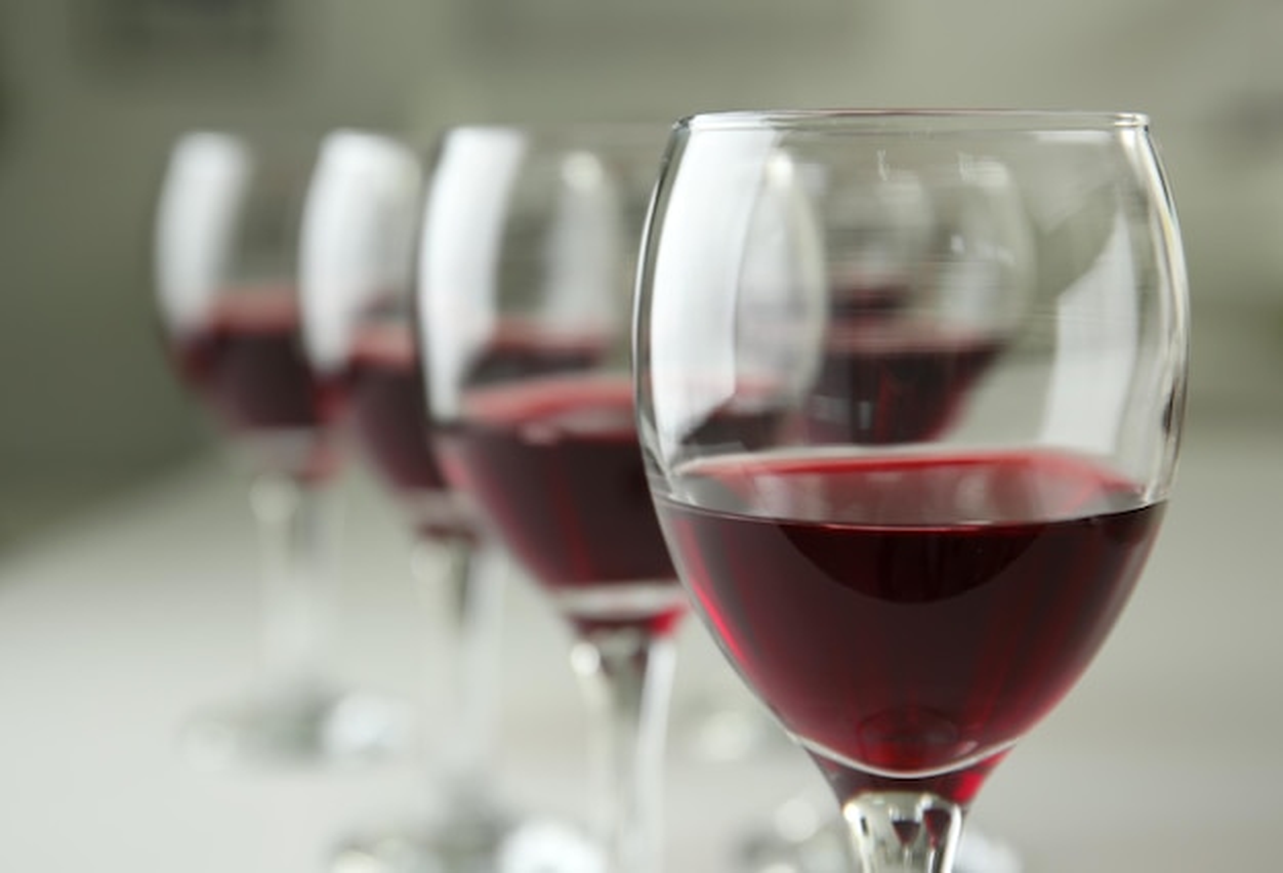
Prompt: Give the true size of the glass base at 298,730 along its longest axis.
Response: 5.9 cm

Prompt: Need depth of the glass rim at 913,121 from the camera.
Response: 49.0 cm

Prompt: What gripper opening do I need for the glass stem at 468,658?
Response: 1.1 cm

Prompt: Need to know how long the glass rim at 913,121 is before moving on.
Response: 7.7 cm

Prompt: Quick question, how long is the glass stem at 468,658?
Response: 6.7 cm

